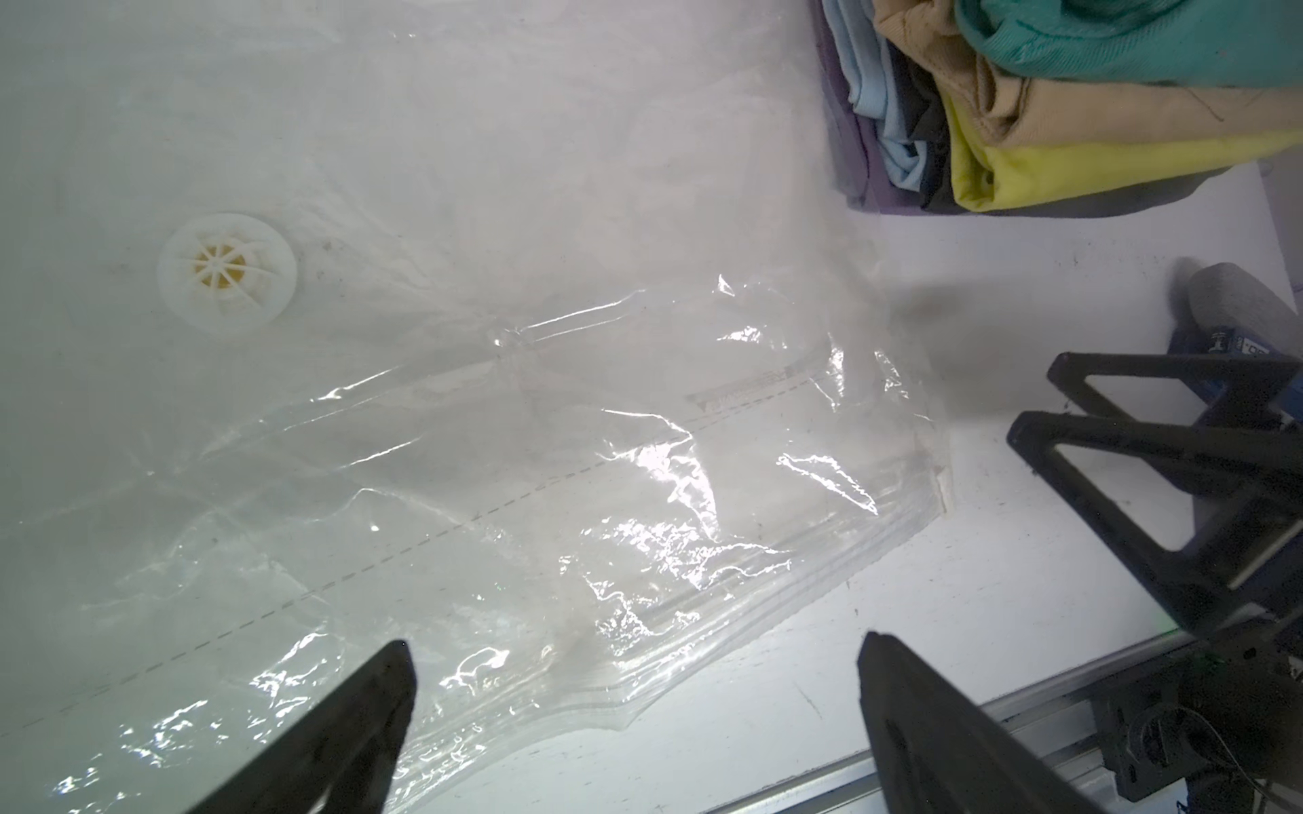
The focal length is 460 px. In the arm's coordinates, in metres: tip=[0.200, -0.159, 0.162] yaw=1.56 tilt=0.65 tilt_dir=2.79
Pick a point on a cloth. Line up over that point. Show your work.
Cloth: pixel (1097, 32)
Where the gripper would land: (574, 544)
Gap right in the image: about 0.186 m
Gap up in the image: about 0.196 m
Image right, in the arm's axes = (cos(yaw), sin(yaw)) = (cos(1.56), sin(1.56)) = (0.011, 1.000)
Image up, in the arm's axes = (-sin(yaw), cos(yaw)) = (-1.000, 0.011)
Move = gap right * image right + gap up * image up = 0.186 * (0.011, 1.000) + 0.196 * (-1.000, 0.011) = (-0.194, 0.188) m
Target = tip + move = (0.200, -0.159) + (-0.194, 0.188) = (0.006, 0.029) m
Length of the move = sqrt((-0.194)^2 + 0.188^2) = 0.270 m
Lined up before moving (within 0.02 m)? 0.270 >= 0.02, so no
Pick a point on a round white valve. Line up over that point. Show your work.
Round white valve: pixel (228, 269)
Where the gripper would land: (574, 544)
Gap right in the image: about -0.167 m
Gap up in the image: about 0.126 m
Image right, in the arm's axes = (cos(yaw), sin(yaw)) = (cos(1.56), sin(1.56)) = (0.011, 1.000)
Image up, in the arm's axes = (-sin(yaw), cos(yaw)) = (-1.000, 0.011)
Move = gap right * image right + gap up * image up = -0.167 * (0.011, 1.000) + 0.126 * (-1.000, 0.011) = (-0.128, -0.166) m
Target = tip + move = (0.200, -0.159) + (-0.128, -0.166) = (0.072, -0.325) m
Length of the move = sqrt((-0.128)^2 + (-0.166)^2) = 0.210 m
Lined up before moving (within 0.02 m)? 0.210 >= 0.02, so no
